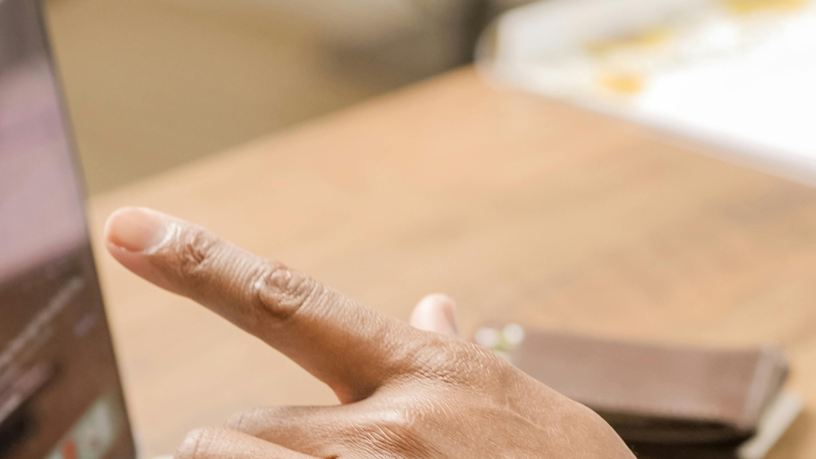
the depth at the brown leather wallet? Somewhere near 50.4 cm.
